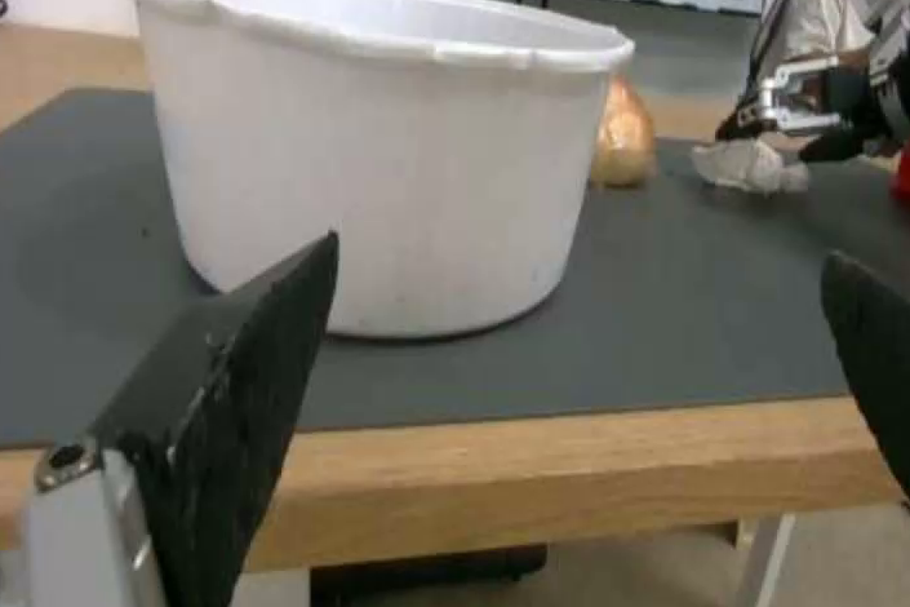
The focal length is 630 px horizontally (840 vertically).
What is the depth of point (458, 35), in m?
0.392
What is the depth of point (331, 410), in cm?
21.6
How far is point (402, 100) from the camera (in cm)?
20.7
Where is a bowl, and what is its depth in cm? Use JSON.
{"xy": [374, 156], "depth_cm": 21.4}
